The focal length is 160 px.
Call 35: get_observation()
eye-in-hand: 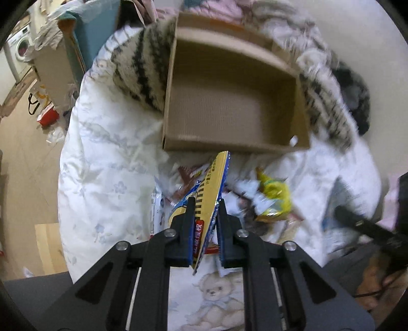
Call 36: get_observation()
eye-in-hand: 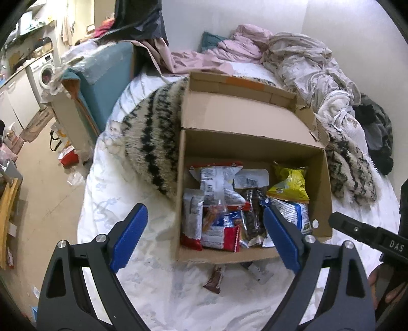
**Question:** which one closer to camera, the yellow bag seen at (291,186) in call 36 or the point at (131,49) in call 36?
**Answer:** the yellow bag seen at (291,186) in call 36

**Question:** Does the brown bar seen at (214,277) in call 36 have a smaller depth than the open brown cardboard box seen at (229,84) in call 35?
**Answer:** yes

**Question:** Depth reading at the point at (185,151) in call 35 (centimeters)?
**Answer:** 28.0 cm

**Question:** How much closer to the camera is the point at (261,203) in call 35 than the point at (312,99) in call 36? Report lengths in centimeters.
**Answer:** 35.7 cm

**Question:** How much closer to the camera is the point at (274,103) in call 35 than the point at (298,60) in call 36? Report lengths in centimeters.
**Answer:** 38.9 cm

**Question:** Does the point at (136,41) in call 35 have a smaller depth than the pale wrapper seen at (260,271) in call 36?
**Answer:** no

